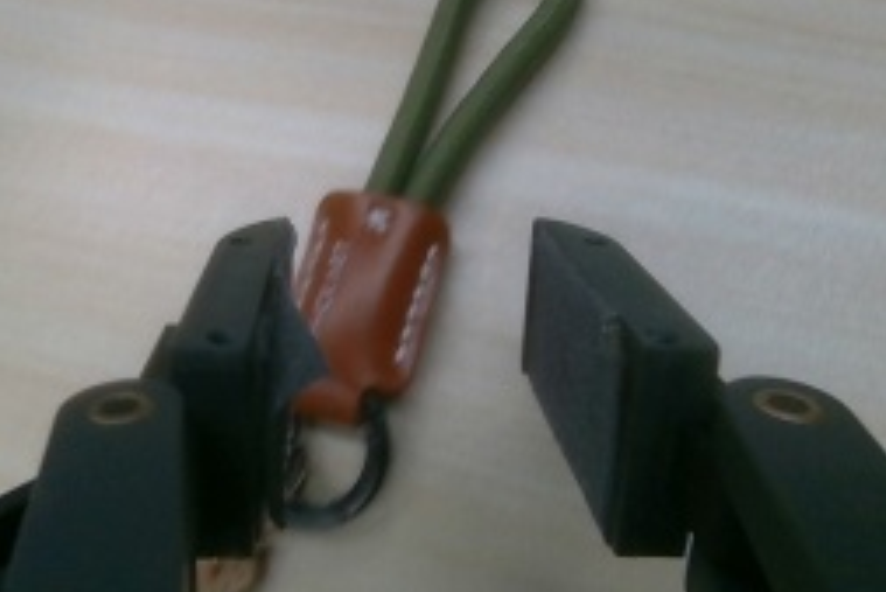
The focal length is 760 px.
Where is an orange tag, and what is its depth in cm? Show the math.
Pixel: (383, 236)
Edges: (333, 420), (389, 196)
Apparent span = sqrt((389 - 333)^2 + (420 - 196)^2) = 231 px
Real span ≈ 4.2 cm
Depth = focal length * real span / apparent span = 760 * 4.2 / 231 = 13.8 cm
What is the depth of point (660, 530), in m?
0.07
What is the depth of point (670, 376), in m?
0.07
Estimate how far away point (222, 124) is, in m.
0.16
